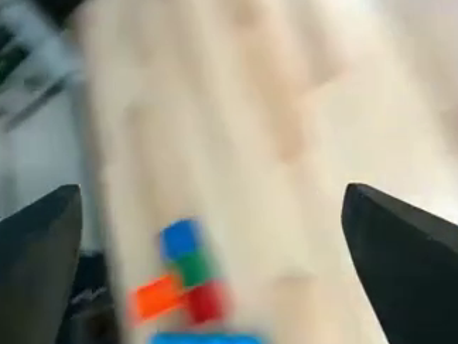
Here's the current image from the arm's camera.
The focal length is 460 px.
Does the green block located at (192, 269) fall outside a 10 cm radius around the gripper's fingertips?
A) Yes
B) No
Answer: A
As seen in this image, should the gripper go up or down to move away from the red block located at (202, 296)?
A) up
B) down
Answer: A
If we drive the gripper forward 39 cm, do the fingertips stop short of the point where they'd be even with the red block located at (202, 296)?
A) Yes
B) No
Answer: B
